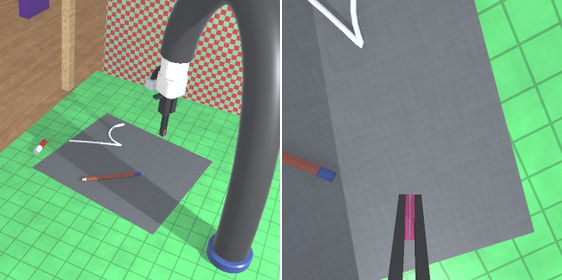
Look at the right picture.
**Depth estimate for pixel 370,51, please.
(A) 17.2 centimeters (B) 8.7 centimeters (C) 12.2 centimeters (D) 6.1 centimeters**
(A)

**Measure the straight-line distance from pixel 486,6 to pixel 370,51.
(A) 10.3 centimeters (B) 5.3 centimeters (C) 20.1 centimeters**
(A)

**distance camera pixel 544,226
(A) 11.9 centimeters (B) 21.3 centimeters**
(B)

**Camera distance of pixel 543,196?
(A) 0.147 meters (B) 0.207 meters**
(B)

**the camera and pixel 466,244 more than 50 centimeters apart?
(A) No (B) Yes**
(A)

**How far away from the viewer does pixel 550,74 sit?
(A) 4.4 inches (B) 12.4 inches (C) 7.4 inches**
(C)

